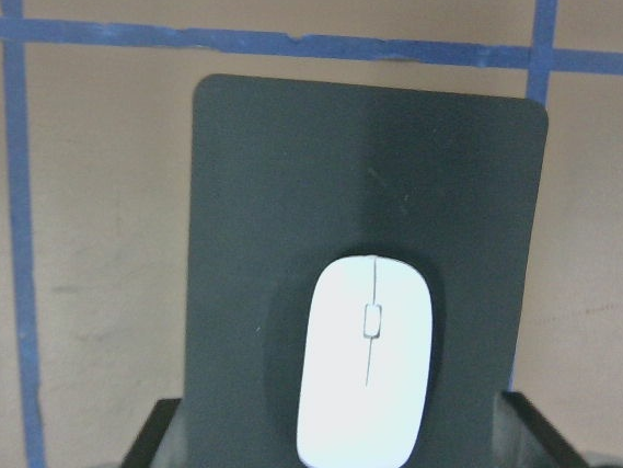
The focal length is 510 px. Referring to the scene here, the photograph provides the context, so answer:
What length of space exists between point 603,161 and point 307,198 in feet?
0.465

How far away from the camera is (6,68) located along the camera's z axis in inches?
8.70

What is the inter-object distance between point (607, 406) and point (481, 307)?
0.295 ft

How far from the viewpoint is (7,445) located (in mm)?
261

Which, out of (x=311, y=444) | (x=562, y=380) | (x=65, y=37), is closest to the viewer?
(x=65, y=37)

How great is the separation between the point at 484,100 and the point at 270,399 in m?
0.179

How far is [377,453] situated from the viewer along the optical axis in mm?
244

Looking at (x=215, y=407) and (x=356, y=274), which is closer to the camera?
(x=356, y=274)

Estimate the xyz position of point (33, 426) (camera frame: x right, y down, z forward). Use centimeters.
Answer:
(-14.3, 9.9, 25.9)

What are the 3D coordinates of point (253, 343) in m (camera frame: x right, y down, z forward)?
(-0.029, 0.054, 0.253)

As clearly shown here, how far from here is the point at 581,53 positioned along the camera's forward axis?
22.9 cm

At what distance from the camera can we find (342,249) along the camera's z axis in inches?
9.60

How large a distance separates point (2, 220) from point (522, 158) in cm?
24.6

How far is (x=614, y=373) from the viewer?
0.265m

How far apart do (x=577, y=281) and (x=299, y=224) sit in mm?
141

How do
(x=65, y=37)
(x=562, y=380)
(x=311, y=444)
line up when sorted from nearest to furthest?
(x=65, y=37) < (x=311, y=444) < (x=562, y=380)

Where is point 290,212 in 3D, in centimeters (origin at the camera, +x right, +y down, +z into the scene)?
(-1.0, -1.0, 23.9)

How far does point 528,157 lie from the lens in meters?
0.238

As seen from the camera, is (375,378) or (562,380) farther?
(562,380)

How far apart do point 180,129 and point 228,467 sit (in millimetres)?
175

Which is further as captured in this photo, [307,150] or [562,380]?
[562,380]

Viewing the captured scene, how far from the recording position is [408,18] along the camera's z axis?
223mm

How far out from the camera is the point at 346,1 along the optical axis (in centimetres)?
22.0
